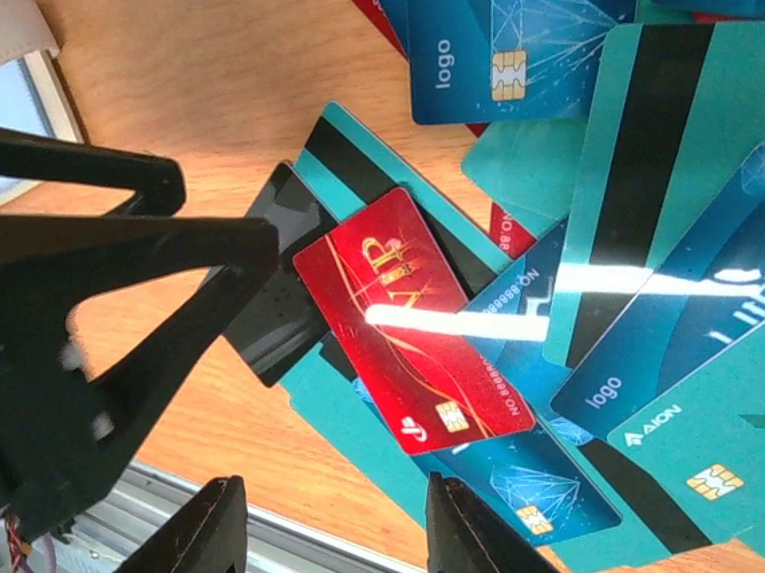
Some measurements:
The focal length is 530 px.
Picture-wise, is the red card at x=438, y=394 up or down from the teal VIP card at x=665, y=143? down
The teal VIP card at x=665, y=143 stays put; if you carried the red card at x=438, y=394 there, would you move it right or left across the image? right
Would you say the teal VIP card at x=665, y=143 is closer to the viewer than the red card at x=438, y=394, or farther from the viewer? closer
